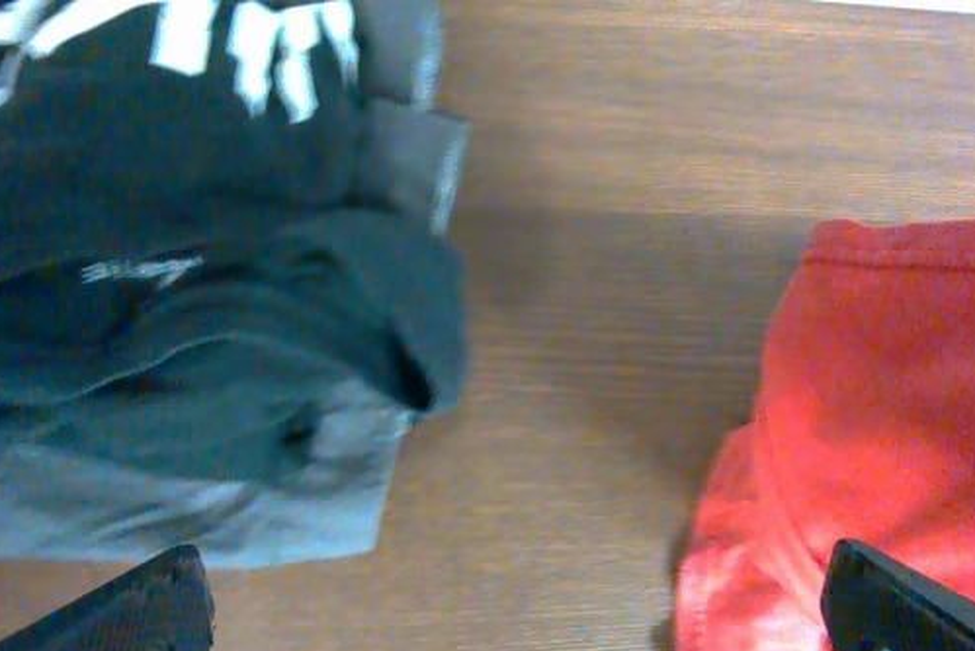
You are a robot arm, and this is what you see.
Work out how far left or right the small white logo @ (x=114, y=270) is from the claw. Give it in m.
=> The left/right gap between the gripper fingers and the small white logo @ (x=114, y=270) measures 0.135 m left.
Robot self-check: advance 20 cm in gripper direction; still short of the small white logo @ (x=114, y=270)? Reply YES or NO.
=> NO.
